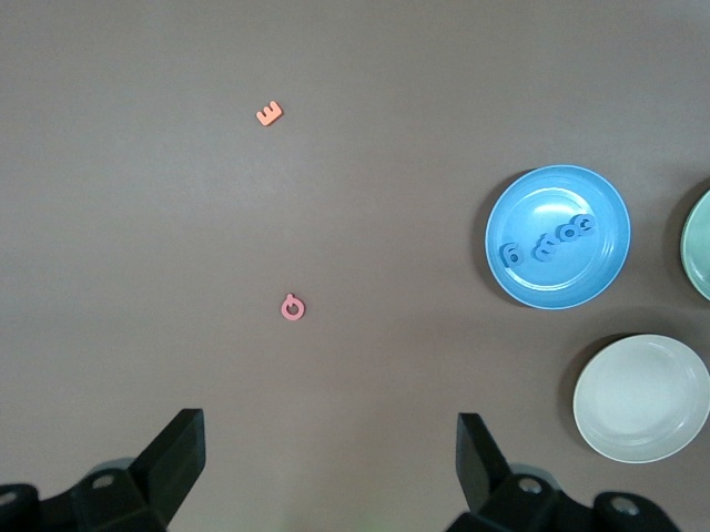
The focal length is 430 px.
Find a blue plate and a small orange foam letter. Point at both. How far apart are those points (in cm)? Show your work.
Blue plate: pixel (558, 232), depth ≈ 59.6 cm
Small orange foam letter: pixel (272, 111), depth ≈ 58.6 cm
Gap in the image plane ≈ 42.9 cm
Depth gap = 59.6 - 58.6 = 1.0 cm
Straight-line distance = √(gap in the image plane² + depth gap²) = √(42.9² + 1.0²) = 42.9 cm
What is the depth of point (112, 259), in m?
0.619
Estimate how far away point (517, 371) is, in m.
0.633
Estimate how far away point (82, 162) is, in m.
0.600
